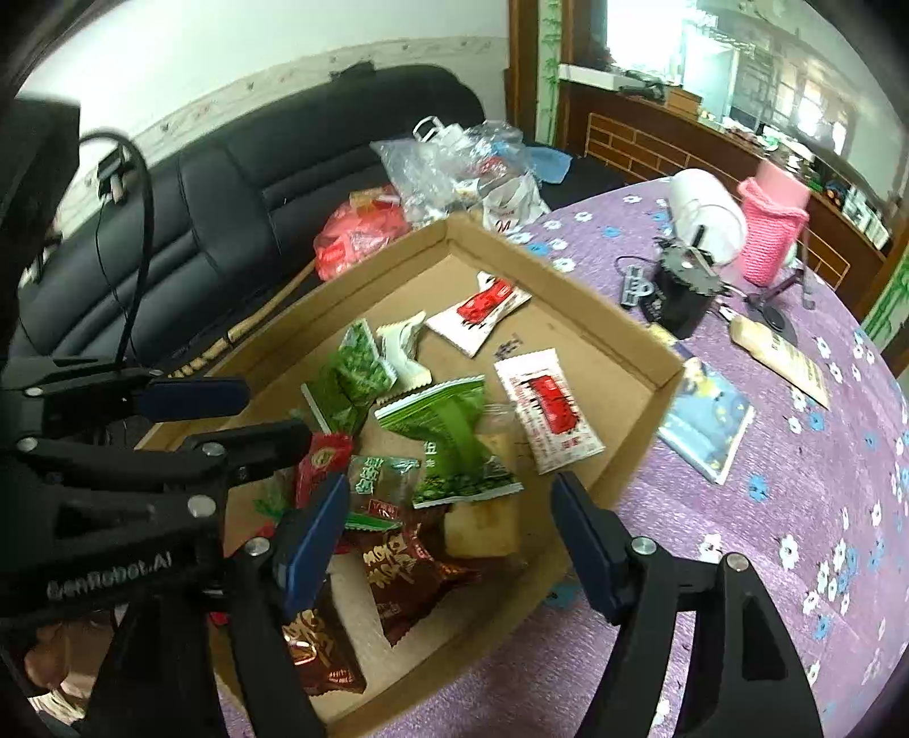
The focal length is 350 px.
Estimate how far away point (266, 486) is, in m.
0.167
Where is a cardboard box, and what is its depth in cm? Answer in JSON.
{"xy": [623, 375], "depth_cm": 20.5}
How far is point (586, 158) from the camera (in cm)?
91.0
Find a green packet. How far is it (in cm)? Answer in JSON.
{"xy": [440, 416], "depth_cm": 14.9}
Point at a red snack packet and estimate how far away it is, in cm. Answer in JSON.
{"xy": [408, 582], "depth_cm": 12.3}
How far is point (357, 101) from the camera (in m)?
0.747
